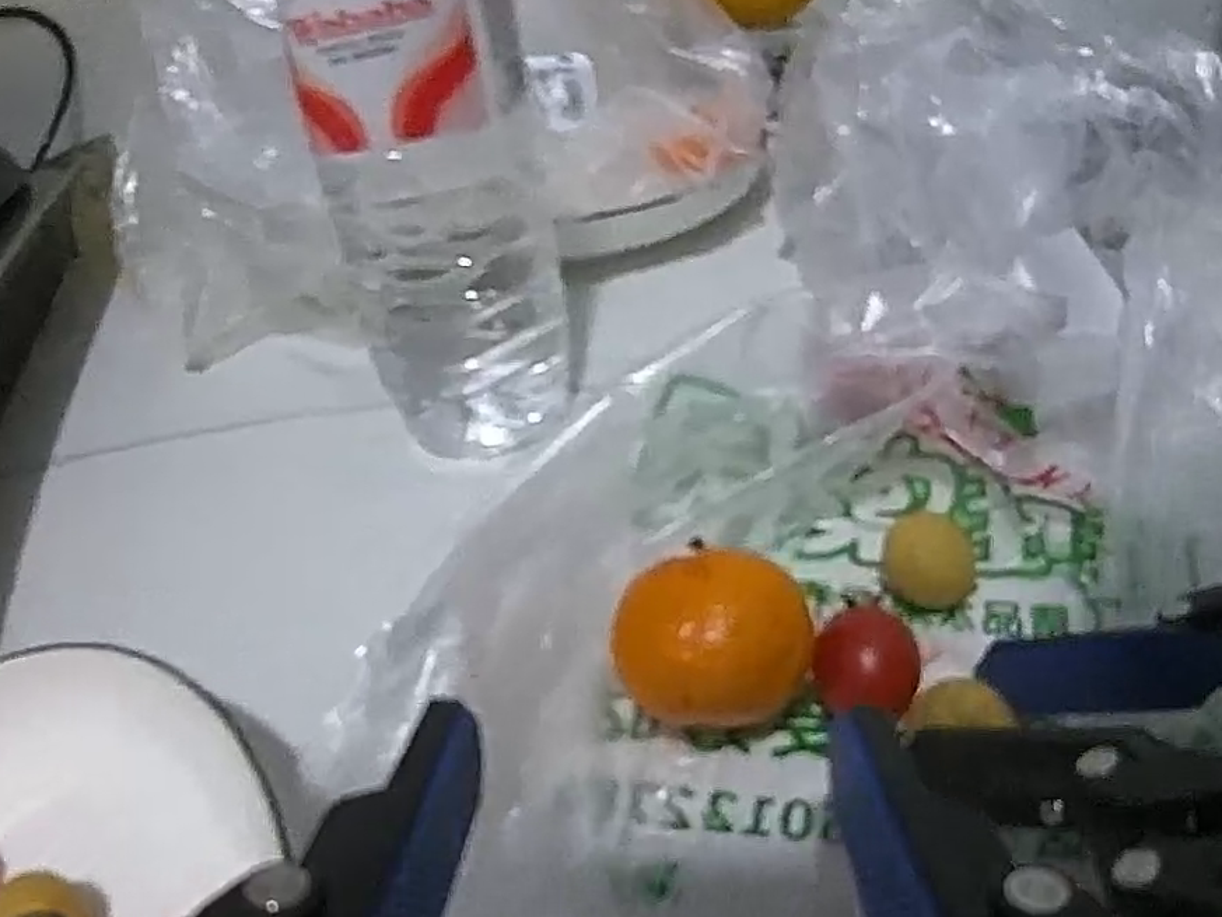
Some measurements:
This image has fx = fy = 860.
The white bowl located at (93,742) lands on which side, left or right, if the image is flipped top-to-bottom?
left
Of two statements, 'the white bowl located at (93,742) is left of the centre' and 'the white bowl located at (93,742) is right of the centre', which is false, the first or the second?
the second
